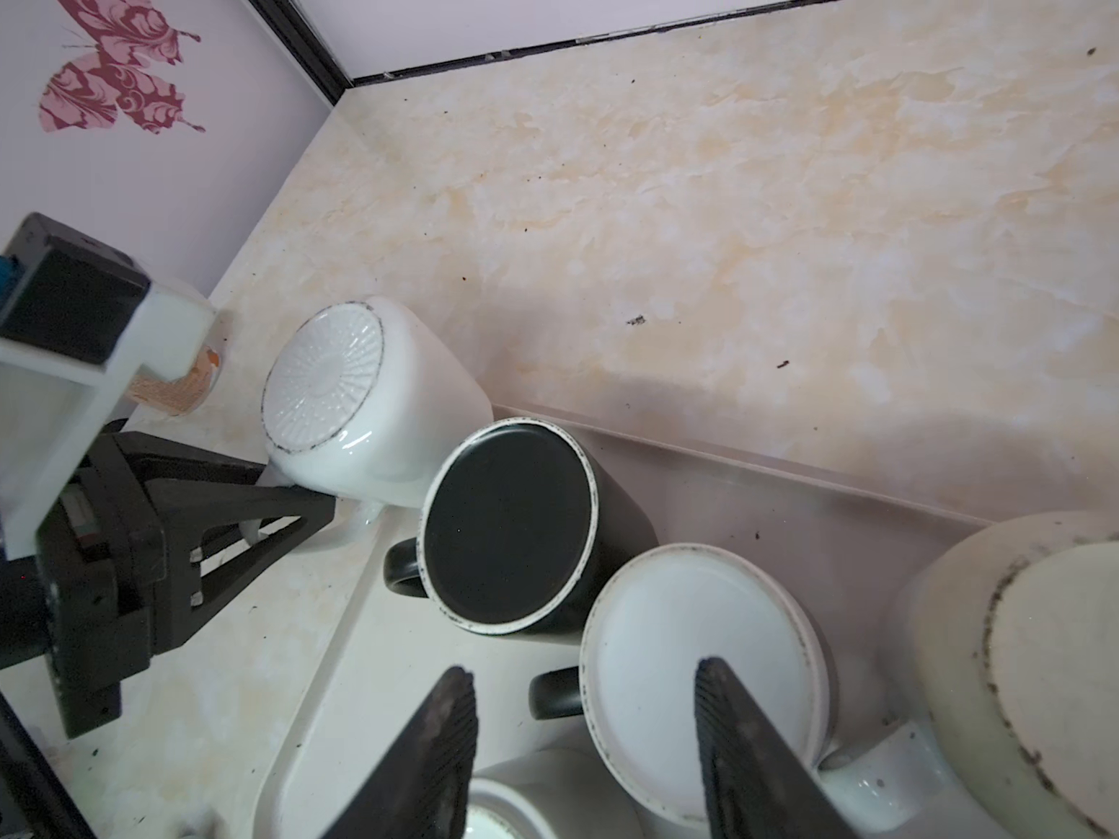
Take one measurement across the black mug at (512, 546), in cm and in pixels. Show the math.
Actual size ≈ 7.6 cm
Edges: (450, 618), (590, 457)
Apparent size = sqrt((590 - 450)^2 + (618 - 457)^2) = 213 px
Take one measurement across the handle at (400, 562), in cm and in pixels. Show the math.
Actual size ≈ 2.4 cm
Edges: (396, 543), (407, 595)
Apparent size = sqrt((407 - 396)^2 + (595 - 543)^2) = 53 px
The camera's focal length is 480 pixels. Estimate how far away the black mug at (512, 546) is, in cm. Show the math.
Distance from the camera = focal length * actual size / apparent size = 480 * 7.6 / 213 = 17.1 cm
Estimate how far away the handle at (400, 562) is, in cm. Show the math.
Distance from the camera = focal length * actual size / apparent size = 480 * 2.4 / 53 = 21.7 cm
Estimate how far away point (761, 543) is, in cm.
24.0
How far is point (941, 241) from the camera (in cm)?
27.0
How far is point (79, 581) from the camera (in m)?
0.147
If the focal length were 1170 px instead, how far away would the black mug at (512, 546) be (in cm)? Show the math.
Distance from the camera = focal length * actual size / apparent size = 1170 * 7.6 / 213 = 41.7 cm
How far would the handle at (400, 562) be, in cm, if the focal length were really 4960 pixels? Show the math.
Distance from the camera = focal length * actual size / apparent size = 4960 * 2.4 / 53 = 224.6 cm
